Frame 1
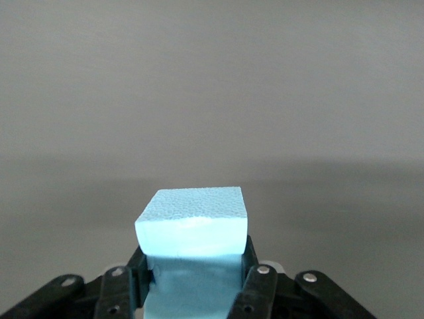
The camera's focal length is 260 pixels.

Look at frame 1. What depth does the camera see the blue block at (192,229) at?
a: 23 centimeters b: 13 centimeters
b
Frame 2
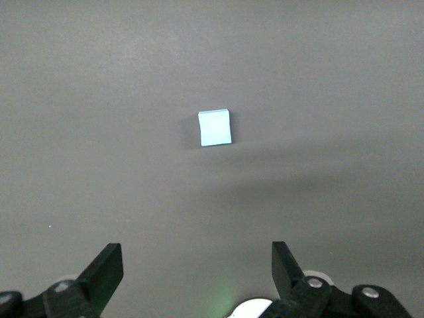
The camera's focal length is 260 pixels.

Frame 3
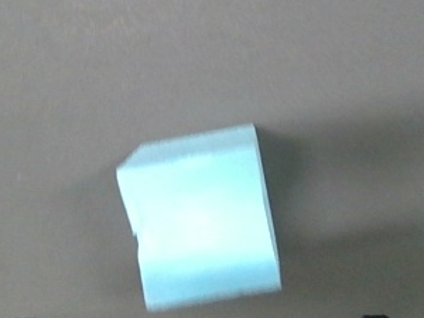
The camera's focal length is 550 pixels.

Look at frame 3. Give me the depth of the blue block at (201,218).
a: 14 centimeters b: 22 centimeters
b
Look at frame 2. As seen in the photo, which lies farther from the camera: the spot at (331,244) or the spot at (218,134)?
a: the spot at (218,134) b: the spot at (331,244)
b
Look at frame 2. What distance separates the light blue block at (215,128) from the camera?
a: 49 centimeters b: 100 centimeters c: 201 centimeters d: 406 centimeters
a
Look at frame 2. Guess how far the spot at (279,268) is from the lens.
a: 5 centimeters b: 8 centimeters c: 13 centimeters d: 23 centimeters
c
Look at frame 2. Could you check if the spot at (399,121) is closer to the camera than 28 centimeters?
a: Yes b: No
b
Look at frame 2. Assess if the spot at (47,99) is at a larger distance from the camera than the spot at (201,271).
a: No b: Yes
a
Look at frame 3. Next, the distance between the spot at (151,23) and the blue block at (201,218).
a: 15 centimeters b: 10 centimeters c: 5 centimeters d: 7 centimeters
b
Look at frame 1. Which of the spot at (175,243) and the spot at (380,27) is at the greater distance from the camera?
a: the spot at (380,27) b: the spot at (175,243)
a
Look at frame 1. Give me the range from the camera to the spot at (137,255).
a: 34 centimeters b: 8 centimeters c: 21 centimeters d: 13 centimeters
d
